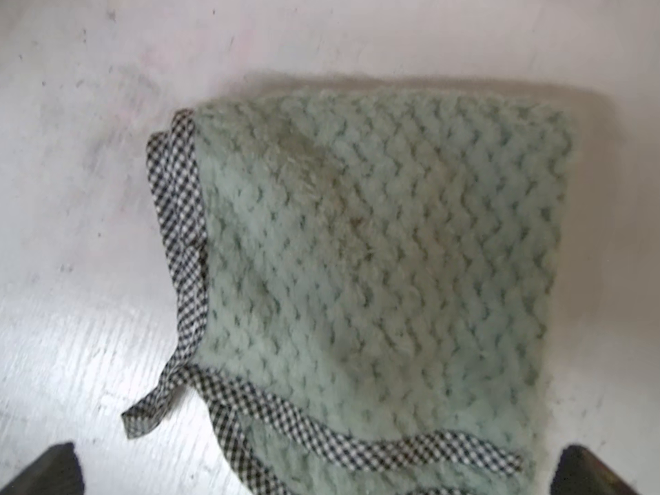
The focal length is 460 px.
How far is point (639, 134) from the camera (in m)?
0.15
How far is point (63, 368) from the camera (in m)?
0.18
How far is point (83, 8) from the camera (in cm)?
17.6
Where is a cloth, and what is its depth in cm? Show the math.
Pixel: (359, 215)
Opposite edges: (177, 295), (545, 328)
Apparent span = sqrt((545 - 177)^2 + (328 - 295)^2) = 369 px
Actual span: about 11.8 cm
Distance = focal length * actual span / apparent span = 460 * 11.8 / 369 = 14.7 cm
